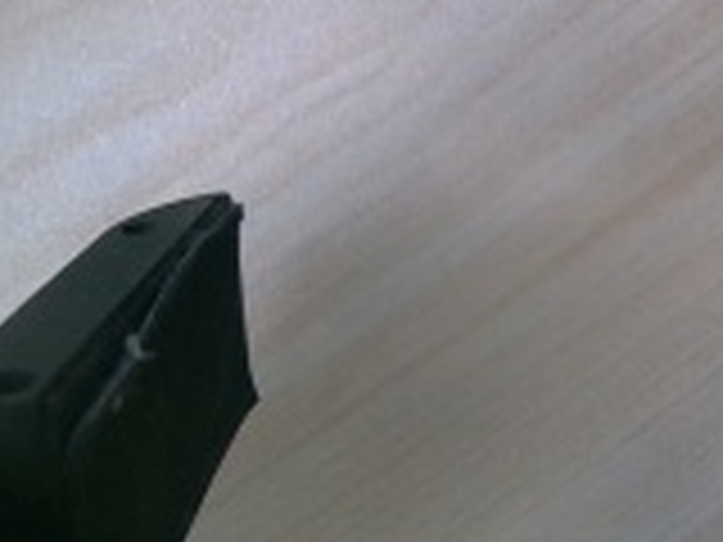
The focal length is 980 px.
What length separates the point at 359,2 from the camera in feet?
0.460

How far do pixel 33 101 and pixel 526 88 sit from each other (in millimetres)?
68

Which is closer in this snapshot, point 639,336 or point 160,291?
point 160,291

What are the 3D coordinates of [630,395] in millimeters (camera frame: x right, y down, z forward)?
(41, 19, 146)

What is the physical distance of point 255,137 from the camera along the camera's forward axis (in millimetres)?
141

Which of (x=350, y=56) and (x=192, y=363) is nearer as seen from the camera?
(x=192, y=363)

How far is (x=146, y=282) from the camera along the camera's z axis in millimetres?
83

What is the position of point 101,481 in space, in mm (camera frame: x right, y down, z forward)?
(-18, 14, 73)

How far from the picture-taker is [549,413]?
5.71 inches

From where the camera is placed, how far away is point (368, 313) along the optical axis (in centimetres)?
14.3

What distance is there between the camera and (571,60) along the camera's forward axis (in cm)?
14.2

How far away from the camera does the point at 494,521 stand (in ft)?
0.478

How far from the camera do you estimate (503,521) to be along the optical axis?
5.74 inches

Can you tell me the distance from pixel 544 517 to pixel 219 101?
7.6cm

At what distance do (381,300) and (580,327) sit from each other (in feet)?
0.098

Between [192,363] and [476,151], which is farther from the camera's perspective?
[476,151]

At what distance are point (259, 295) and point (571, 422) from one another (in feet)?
0.161

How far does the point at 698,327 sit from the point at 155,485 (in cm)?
9.3

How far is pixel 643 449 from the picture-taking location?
146 mm

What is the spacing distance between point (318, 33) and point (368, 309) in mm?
40

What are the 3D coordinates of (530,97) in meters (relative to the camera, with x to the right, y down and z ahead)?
(0.025, -0.026, 0.142)
